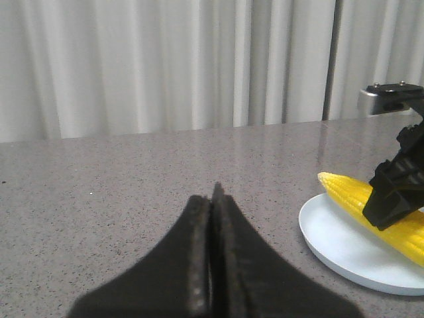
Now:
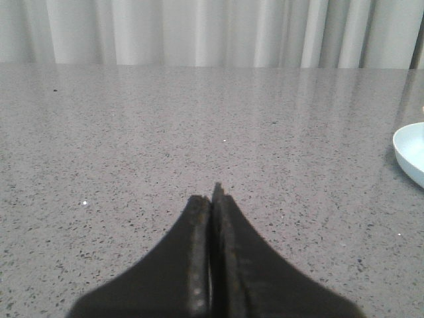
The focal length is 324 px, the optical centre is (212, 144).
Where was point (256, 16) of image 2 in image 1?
[190, 85]
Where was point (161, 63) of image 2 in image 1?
[105, 131]
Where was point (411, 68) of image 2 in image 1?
[323, 119]
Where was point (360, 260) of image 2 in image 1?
out of view
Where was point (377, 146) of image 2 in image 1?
[290, 216]
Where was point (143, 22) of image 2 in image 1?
[85, 97]
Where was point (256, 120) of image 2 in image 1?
hidden
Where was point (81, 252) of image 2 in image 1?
out of view
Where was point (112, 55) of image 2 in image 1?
[57, 127]
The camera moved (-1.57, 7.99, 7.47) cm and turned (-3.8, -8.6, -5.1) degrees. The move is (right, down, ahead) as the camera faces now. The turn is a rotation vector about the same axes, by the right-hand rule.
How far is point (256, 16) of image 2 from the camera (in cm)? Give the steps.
In image 1: (190, 85)
Lens distortion: small
Corrected for the turn = (190, 85) rotated by (3.8, 8.6, 5.1) degrees = (245, 63)
Shift in y = 63 − 16 = 47 px
Pixels from centre = 63 − 144 = -81 px
Depth = (focal length × move down − pixels from centre × move ahead) / shift = (324 × 7.99 − (-81) × 7.47) / 47 = (2588.76 − (-605.07)) / 47 = 3193.83 / 47 = 68.0 cm
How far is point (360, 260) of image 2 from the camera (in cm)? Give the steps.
In image 1: out of view, so can't triangulate
Depth by eye ≈ 20.5 cm
